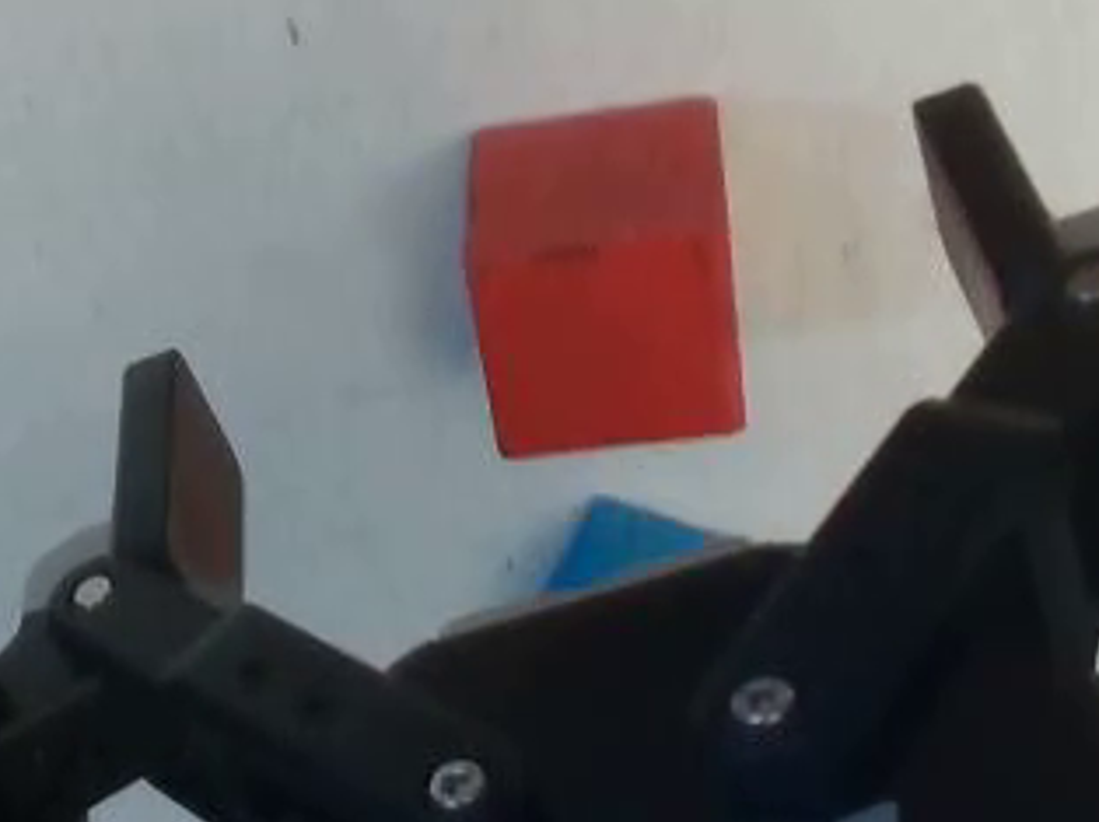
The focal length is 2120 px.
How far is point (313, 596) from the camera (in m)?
0.523
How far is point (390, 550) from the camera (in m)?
0.509
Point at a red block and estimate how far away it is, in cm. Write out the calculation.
Pixel: (593, 208)
Endpoints: (583, 118), (620, 441)
Size in pixels = sqrt((620 - 583)^2 + (441 - 118)^2) = 325 px
Physical size: about 6.5 cm
Depth = focal length * physical size / size in pixels = 2120 * 6.5 / 325 = 42.4 cm
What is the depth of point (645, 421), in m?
0.413
